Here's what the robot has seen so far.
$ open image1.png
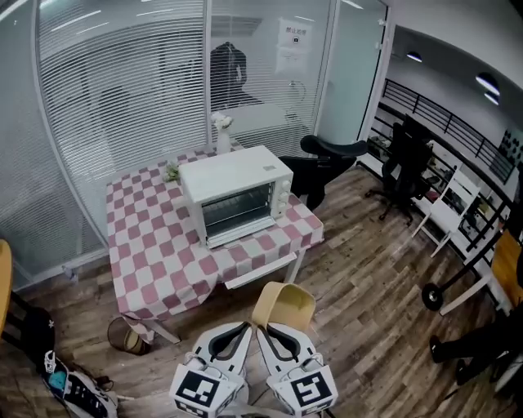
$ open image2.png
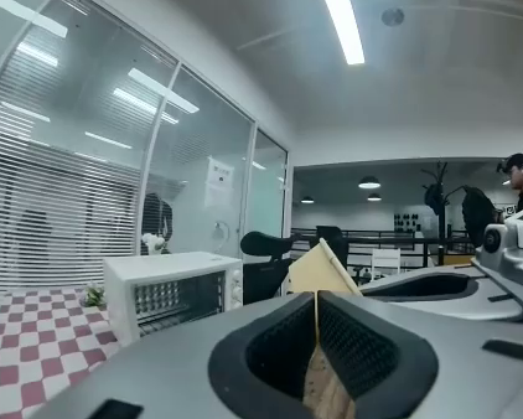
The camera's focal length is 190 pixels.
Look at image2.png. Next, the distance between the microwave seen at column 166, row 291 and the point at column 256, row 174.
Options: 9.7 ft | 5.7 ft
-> 5.7 ft
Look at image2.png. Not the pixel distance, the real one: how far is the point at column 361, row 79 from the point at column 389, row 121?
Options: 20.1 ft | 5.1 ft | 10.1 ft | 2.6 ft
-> 2.6 ft
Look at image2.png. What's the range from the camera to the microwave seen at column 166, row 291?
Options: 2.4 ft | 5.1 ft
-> 2.4 ft
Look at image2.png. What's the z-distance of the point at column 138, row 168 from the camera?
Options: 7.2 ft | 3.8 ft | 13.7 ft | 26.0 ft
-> 3.8 ft
